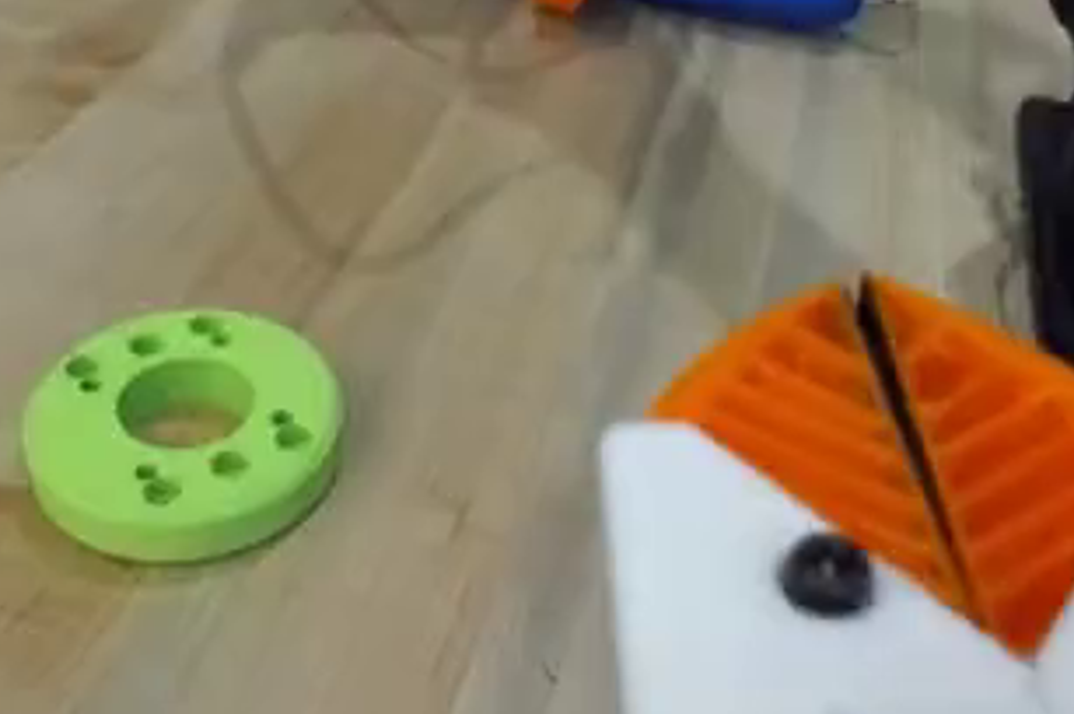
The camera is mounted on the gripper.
width of the bright green disc at pixel (183, 418)? Roughly is fine. -> 8 centimetres
